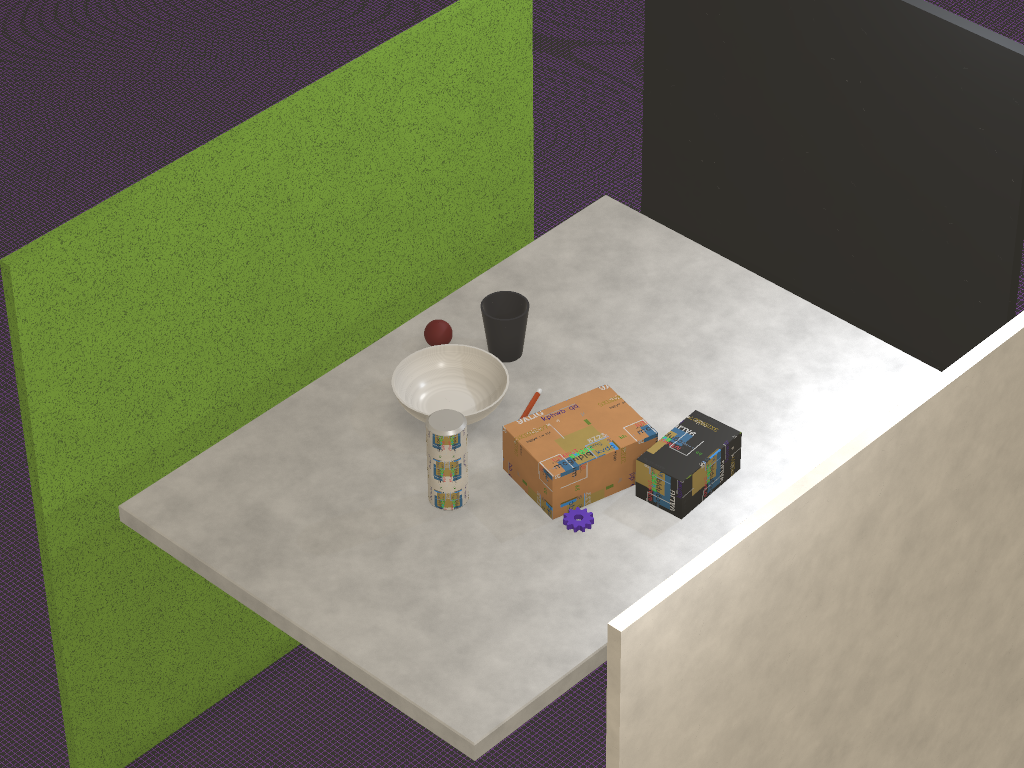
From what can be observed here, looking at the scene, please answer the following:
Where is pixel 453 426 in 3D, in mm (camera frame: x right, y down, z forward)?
(-75, 54, 4069)

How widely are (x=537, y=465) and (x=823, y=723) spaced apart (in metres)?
0.50

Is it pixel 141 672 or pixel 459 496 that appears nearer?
pixel 459 496

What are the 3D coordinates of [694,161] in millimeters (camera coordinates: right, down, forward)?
(267, -326, 4664)

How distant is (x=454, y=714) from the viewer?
151.68 inches

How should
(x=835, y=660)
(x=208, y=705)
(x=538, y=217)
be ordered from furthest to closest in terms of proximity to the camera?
(x=538, y=217) > (x=208, y=705) > (x=835, y=660)

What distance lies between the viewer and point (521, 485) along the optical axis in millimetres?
4175

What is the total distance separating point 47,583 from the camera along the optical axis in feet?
14.42

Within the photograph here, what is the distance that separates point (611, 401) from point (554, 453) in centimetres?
13.0

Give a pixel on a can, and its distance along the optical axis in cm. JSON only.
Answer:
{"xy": [447, 459], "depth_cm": 408.5}

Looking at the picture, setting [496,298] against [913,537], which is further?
[496,298]

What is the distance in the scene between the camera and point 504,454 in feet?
13.74

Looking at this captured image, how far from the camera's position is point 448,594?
4.02 metres

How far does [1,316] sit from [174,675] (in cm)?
109.2

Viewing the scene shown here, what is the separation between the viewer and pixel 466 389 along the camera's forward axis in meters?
4.33

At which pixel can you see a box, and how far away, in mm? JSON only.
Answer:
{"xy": [688, 464], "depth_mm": 4113}

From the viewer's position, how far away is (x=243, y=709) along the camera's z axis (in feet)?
15.69

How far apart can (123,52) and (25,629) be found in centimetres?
163.6

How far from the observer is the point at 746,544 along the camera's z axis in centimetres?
358.8
